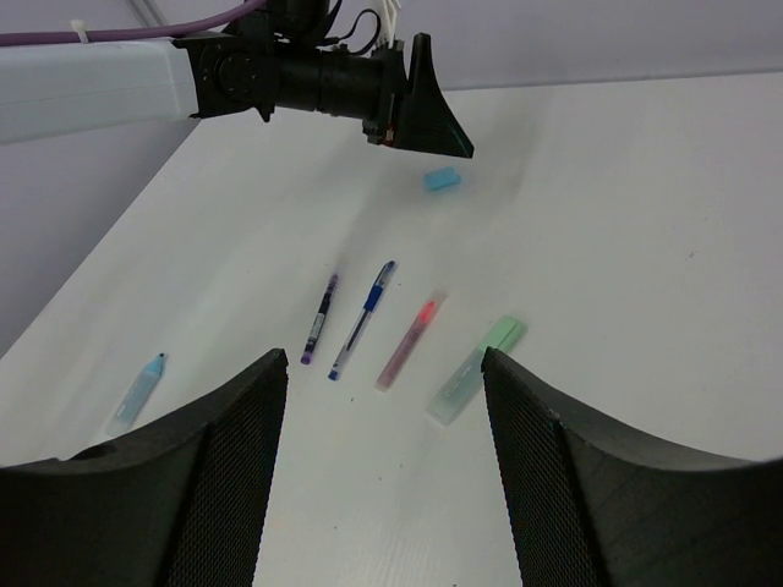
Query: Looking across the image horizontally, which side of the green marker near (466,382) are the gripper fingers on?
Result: left
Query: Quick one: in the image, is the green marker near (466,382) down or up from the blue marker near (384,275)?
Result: down
